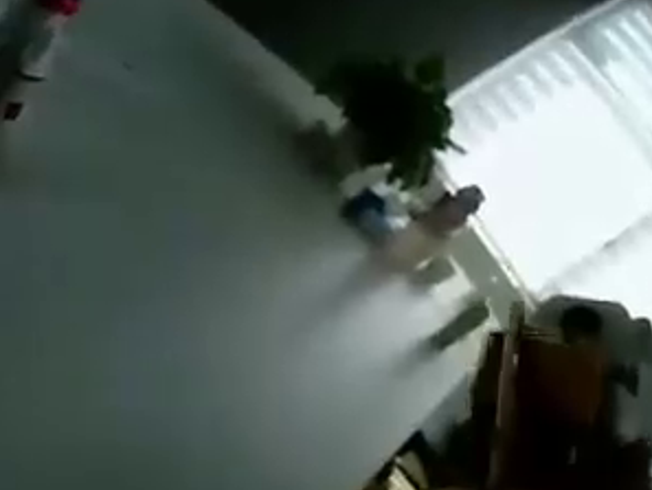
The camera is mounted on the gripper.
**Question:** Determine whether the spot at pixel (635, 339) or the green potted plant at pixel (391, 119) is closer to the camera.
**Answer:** Closer: the spot at pixel (635, 339)

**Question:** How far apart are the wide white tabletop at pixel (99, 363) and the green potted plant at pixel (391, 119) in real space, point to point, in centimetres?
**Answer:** Looks like 91.1 cm.

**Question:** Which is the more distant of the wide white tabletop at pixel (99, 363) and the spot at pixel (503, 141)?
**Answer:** The spot at pixel (503, 141) is the farther one.

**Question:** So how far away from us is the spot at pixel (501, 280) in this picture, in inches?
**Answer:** Looks like 82.3 in.

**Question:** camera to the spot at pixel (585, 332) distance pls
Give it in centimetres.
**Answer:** 23.0 cm from the camera.

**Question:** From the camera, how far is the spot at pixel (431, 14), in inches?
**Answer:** Roughly 95.3 in.

